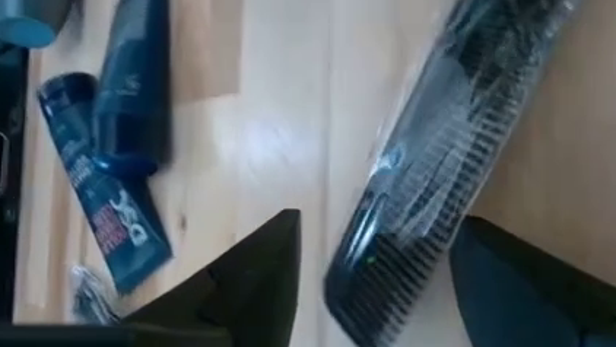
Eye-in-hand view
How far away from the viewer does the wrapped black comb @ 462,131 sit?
10.3 centimetres

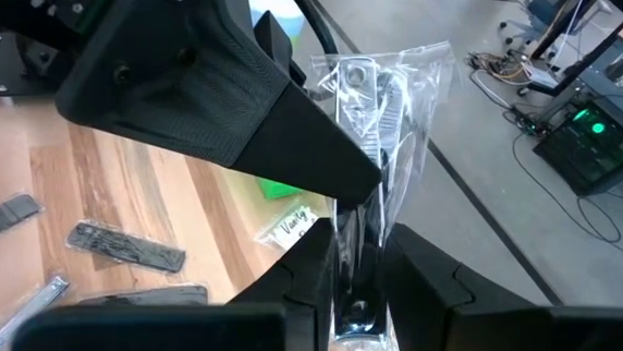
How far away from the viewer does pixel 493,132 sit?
261.0 centimetres

